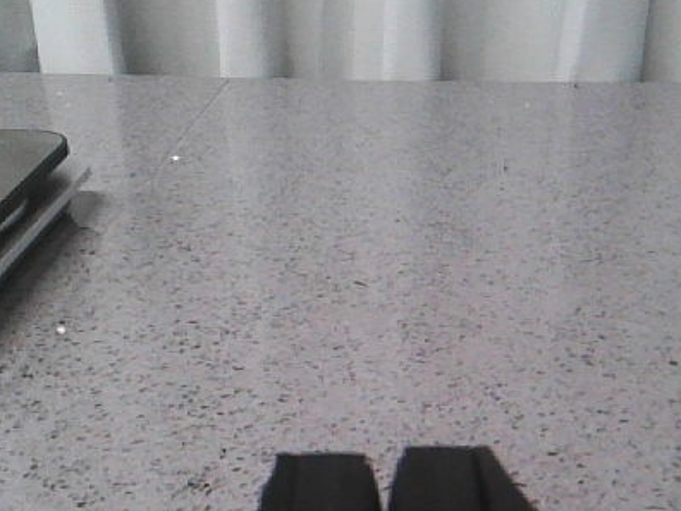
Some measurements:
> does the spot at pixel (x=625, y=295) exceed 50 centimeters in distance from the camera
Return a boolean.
false
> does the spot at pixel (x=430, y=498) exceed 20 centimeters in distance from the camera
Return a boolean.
false
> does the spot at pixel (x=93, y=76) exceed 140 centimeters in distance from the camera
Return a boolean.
false
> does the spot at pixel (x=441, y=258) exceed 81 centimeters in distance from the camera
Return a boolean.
false
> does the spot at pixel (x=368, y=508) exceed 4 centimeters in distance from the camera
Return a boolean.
true
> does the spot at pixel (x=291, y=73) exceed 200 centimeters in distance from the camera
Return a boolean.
false
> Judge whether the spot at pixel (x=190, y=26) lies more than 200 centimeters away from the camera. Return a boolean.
false
